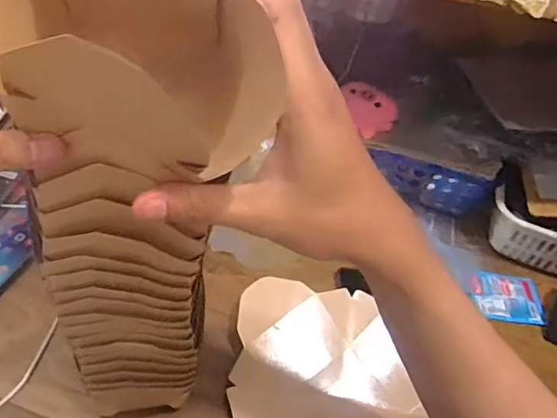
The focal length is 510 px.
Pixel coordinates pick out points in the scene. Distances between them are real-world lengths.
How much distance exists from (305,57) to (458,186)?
0.566 meters

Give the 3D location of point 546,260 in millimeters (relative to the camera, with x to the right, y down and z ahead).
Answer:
(335, 66, 709)

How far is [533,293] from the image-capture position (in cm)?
68.4

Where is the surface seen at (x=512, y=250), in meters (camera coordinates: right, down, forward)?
(0.302, 0.055, 0.728)

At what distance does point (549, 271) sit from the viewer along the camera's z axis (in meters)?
0.713

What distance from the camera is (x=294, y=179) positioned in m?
0.245

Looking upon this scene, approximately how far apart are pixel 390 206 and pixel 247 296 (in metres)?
0.319

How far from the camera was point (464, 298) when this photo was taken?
0.322m

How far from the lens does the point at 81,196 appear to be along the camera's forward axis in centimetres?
26.8

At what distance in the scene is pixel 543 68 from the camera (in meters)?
0.697

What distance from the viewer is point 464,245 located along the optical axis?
75.9 centimetres

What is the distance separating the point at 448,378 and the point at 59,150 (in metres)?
0.262

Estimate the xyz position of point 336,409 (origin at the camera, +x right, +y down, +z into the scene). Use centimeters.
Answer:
(5.8, 21.6, 56.7)

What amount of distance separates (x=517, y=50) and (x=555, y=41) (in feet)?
0.180

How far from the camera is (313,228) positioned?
25.6 cm

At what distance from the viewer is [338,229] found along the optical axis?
0.260 meters

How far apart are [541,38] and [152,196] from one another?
622 millimetres
